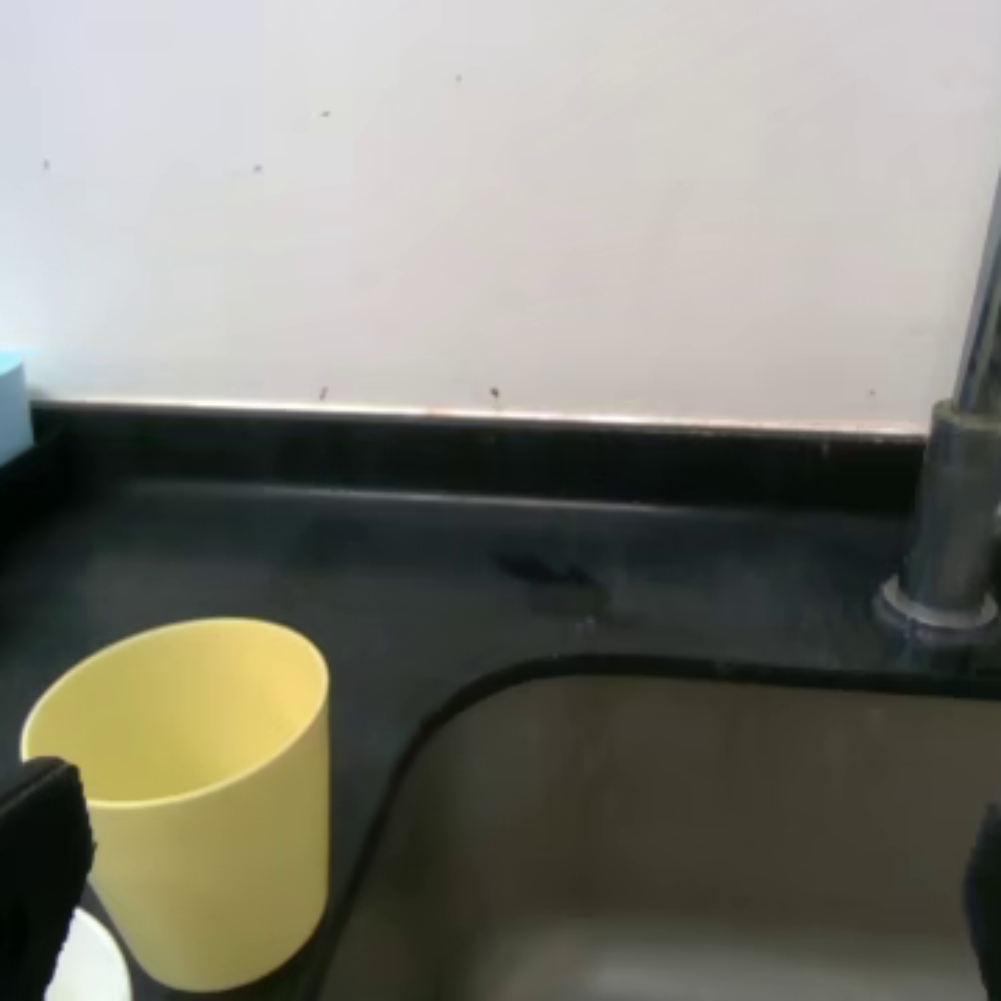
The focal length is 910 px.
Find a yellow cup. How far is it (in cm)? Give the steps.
Location: (182, 718)
Opposite edges: (135, 639), (301, 944)
Size in pixels = sqrt((301 - 135)^2 + (944 - 639)^2) = 347 px
True size: about 9.9 cm
Distance from the camera = focal length * true size / size in pixels = 910 * 9.9 / 347 = 26.0 cm
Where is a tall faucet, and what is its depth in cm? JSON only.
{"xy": [985, 499], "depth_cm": 37.6}
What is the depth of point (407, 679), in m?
0.38
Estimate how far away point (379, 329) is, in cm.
50.0
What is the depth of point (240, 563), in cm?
46.9
